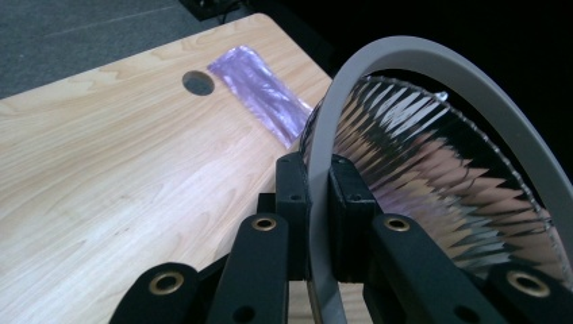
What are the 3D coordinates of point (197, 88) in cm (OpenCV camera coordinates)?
(-13.7, -11.4, 45.3)

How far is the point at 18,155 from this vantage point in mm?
311

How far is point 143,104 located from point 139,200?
139 mm

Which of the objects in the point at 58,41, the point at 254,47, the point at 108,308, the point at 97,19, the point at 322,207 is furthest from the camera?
the point at 97,19

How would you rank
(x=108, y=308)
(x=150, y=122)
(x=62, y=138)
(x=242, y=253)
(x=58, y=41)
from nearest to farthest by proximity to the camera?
(x=242, y=253) < (x=108, y=308) < (x=62, y=138) < (x=150, y=122) < (x=58, y=41)

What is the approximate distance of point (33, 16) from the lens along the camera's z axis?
3.588ft

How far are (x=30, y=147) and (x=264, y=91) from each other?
31.4cm

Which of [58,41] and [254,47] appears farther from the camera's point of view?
[58,41]

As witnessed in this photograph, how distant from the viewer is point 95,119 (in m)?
0.36

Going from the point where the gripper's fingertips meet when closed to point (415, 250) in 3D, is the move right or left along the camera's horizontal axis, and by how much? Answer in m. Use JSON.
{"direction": "right", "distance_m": 0.018}

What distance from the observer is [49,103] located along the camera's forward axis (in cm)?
35.0

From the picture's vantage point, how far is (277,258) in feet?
0.20

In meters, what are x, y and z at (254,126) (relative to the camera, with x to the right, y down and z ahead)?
(-0.050, -0.057, 0.466)

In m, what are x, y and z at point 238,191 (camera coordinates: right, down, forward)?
(-0.066, 0.039, 0.402)

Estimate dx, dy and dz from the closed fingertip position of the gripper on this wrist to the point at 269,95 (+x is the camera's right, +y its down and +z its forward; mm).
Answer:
(-38, -119, 376)

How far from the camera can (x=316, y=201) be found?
0.09 m

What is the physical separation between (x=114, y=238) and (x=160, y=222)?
0.05m

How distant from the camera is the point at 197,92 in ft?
1.47

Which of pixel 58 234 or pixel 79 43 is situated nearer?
pixel 58 234

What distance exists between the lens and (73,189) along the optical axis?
1.046 feet

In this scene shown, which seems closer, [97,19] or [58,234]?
[58,234]

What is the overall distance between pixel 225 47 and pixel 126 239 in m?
0.35

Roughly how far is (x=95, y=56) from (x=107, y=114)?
3.210 ft

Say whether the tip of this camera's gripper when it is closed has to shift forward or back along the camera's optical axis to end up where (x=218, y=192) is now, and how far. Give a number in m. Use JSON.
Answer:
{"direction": "forward", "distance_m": 0.274}

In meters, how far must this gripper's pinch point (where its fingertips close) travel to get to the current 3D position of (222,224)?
0.28

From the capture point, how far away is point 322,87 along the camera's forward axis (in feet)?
1.90

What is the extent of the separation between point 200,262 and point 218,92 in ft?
0.85
